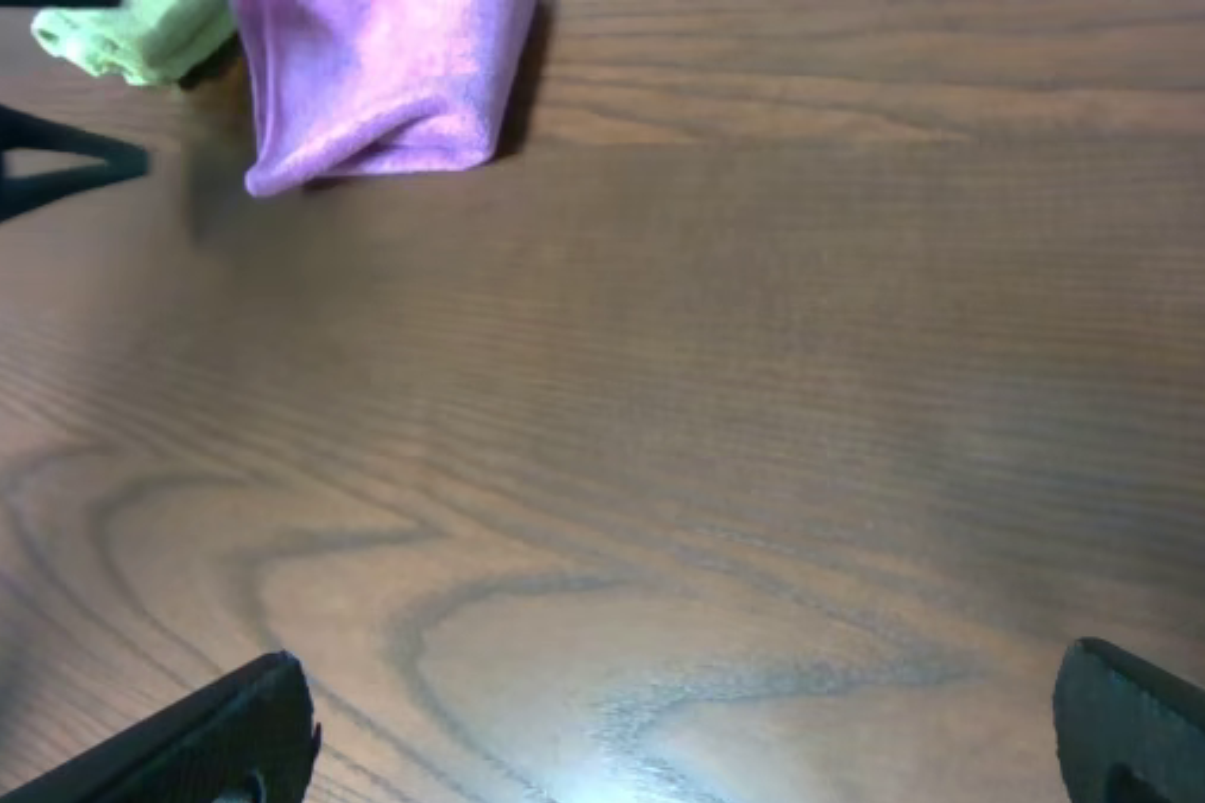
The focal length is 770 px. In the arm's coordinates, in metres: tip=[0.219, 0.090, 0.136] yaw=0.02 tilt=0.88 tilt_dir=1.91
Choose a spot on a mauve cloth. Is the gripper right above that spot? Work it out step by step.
Mauve cloth: at (381, 72)
Where the gripper would land: (856, 730)
Gap right in the picture: about -0.184 m
Gap up in the picture: about 0.282 m
Picture right, in the arm's axes = (cos(yaw), sin(yaw)) = (cos(0.02), sin(0.02)) = (1.000, 0.020)
Picture up, in the arm's axes = (-sin(yaw), cos(yaw)) = (-0.020, 1.000)
Move = gap right * picture right + gap up * picture up = -0.184 * (1.000, 0.020) + 0.282 * (-0.020, 1.000) = (-0.190, 0.278) m
New position = tip + move = (0.219, 0.090) + (-0.190, 0.278) = (0.029, 0.368) m
Distance to move = sqrt((-0.190)^2 + 0.278^2) = 0.337 m
Lined up (within 0.02 m)? 0.337 >= 0.02, so no
